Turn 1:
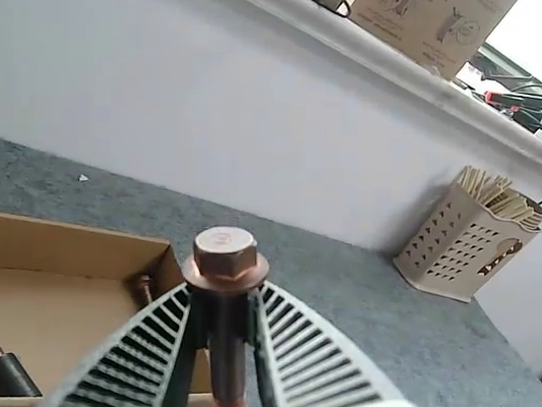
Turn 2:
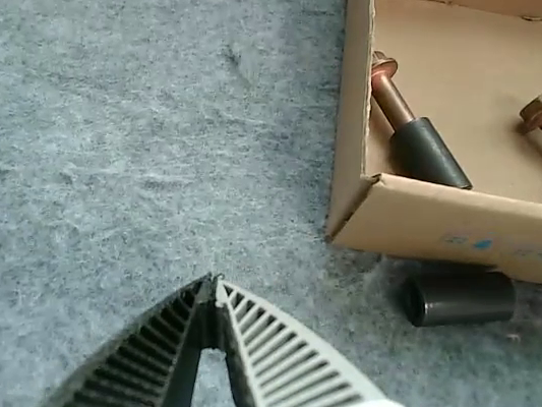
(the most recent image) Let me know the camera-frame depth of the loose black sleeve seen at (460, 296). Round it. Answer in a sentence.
The loose black sleeve seen at (460, 296) appears at a camera distance of 6in.
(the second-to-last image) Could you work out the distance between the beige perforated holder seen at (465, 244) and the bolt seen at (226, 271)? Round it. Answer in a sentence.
The 3D distance between the beige perforated holder seen at (465, 244) and the bolt seen at (226, 271) comes to 25in.
